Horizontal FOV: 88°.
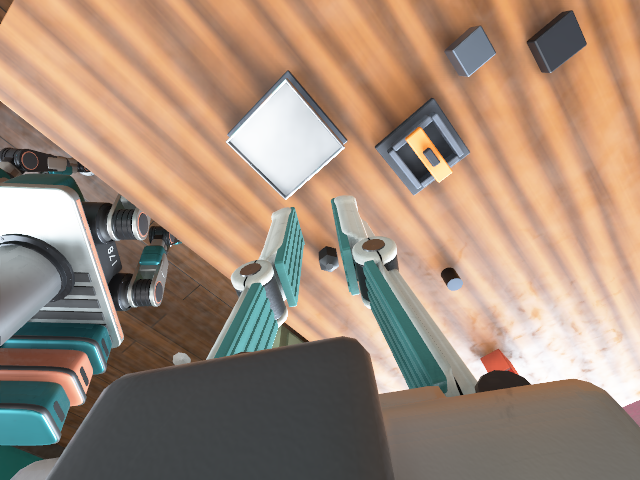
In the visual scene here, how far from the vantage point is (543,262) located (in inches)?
20.88

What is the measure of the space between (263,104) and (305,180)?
3.89 inches

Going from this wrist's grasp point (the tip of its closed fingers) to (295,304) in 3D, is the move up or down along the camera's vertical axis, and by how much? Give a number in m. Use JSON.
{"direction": "down", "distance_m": 0.030}

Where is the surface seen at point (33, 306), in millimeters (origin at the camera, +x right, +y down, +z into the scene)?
(-624, 145, 716)

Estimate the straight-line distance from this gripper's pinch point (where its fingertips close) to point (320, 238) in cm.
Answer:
32.8

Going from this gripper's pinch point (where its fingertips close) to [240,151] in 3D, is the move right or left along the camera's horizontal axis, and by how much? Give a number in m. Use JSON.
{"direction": "left", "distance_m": 0.094}

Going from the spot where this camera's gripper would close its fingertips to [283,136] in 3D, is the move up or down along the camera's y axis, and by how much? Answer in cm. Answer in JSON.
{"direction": "up", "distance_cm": 12.0}

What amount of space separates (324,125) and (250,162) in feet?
0.326

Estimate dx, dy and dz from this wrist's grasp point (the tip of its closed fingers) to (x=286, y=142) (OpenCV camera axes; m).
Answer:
(-0.039, -0.114, 0.221)

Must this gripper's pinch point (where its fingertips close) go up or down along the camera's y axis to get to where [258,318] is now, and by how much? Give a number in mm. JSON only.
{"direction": "down", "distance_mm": 30}

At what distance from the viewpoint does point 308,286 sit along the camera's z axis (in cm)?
54.4

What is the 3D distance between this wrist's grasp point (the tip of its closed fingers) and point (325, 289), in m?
0.385

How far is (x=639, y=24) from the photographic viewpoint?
375mm

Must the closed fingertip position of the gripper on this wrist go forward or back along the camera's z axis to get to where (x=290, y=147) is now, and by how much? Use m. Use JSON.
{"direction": "forward", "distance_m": 0.224}

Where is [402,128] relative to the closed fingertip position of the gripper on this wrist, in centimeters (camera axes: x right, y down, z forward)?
(10.5, -13.8, 24.3)

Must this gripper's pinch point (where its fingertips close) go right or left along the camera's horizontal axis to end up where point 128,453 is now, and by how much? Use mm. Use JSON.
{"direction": "left", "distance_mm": 16}

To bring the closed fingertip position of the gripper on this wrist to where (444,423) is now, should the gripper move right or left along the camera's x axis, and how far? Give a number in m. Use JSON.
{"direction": "right", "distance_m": 0.019}

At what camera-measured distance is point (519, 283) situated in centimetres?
55.0

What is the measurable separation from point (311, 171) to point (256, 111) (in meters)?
0.094

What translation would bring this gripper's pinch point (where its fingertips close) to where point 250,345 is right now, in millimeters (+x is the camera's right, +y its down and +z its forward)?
(-21, 37, -66)
